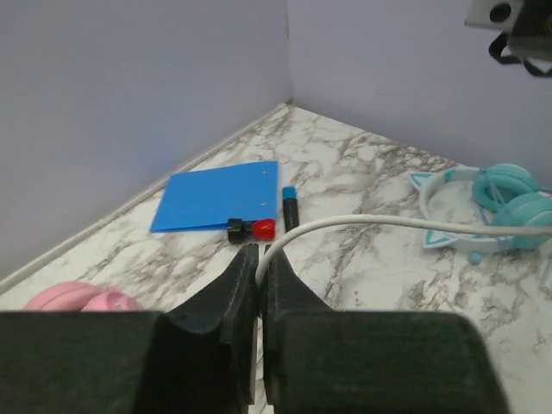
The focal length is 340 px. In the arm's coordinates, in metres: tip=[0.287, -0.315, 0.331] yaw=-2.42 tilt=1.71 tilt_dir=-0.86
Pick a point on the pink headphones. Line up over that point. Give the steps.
Pink headphones: pixel (75, 297)
Spot straight below the gripper: below the image
Error right in the image: about -0.251 m
Error up in the image: about 0.128 m
Image right, in the arm's axes = (cos(yaw), sin(yaw)) = (cos(-2.42), sin(-2.42)) = (-0.751, -0.661)
Image up, in the arm's axes = (-sin(yaw), cos(yaw)) = (0.661, -0.751)
Move = error right * image right + error up * image up = -0.251 * (-0.751, -0.661) + 0.128 * (0.661, -0.751) = (0.273, 0.070) m
Target = tip + move = (0.287, -0.315) + (0.273, 0.070) = (0.560, -0.245) m
Length of the move = sqrt(0.273^2 + 0.070^2) = 0.282 m
Lined up already (within 0.02 m)? 0.282 >= 0.02, so no
